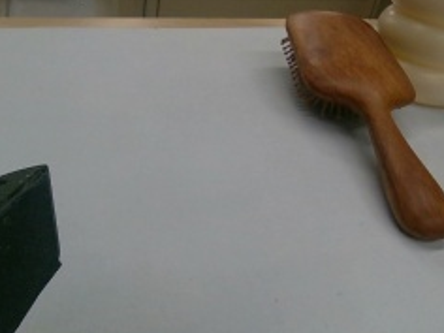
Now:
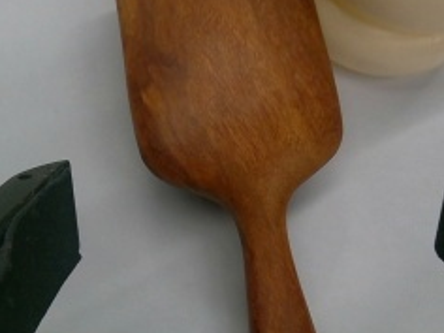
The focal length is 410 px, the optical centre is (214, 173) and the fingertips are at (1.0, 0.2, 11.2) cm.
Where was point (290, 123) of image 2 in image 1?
[388, 77]
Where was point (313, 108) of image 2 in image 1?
[398, 76]
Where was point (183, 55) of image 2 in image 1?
[330, 49]
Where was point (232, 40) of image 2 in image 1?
[353, 48]
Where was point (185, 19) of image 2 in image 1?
[329, 40]
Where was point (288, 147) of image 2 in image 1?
[388, 84]
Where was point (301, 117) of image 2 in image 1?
[393, 77]
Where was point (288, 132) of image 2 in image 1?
[387, 79]
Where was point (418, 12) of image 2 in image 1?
out of view
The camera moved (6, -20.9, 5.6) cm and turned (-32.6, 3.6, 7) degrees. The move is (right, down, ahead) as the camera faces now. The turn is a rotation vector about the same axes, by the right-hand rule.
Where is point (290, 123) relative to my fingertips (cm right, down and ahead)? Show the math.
Same point in image 1: (388, 77)
Lens distortion: small
Without the rotation = (388, 77) rotated by (32.6, -3.6, -7) degrees = (386, -271)
Shift in y = -271 - 123 = -394 px
Pixels from centre = -271 - 173 = -444 px
Depth = (focal length · move down - pixels from centre · move ahead) / shift = (410 · (-20.9) - (-444) · 5.6) / (-394) = (-8569 - (-2486.4)) / (-394) = -6082.6 / (-394) = 15.4 cm
Right of the camera = (x - centre x) · depth / focal length = (290 - 214) · 15.4 / 410 = 2.9 cm
Down from the camera = (y - centre y) · depth / focal length = (123 - 173) · 15.4 / 410 = -1.9 cm
From the fingertips = (right, down, depth) - fingertips = (2.9, -1.9, 15.4) - (1.0, 0.2, 11.2) = (1.9, -2.1, 4.2) cm
Between the fingers? no
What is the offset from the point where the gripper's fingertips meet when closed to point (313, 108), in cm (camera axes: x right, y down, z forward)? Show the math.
Same point in image 1: (398, 76)
Lens distortion: small
Without the rotation = (398, 76) rotated by (32.6, -3.6, -7) degrees = (400, -274)
Shift in y = -274 - 108 = -382 px
Pixels from centre = -274 - 173 = -447 px
Depth = (focal length · move down - pixels from centre · move ahead) / shift = (410 · (-20.9) - (-447) · 5.6) / (-382) = (-8569 - (-2503.2)) / (-382) = -6065.8 / (-382) = 15.9 cm
Right of the camera = (x - centre x) · depth / focal length = (313 - 214) · 15.9 / 410 = 3.8 cm
Down from the camera = (y - centre y) · depth / focal length = (108 - 173) · 15.9 / 410 = -2.5 cm
From the fingertips = (right, down, depth) - fingertips = (3.8, -2.5, 15.9) - (1.0, 0.2, 11.2) = (2.8, -2.7, 4.7) cm
Between the fingers? no
